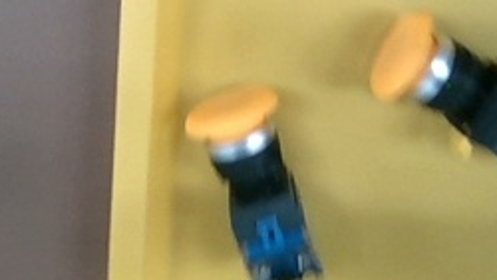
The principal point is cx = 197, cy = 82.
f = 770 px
**Please provide the camera-relative position of the yellow button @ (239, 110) as an (x, y, z) triple in m, using the convention x right, y up, z backward.**
0.017, -0.011, -0.311

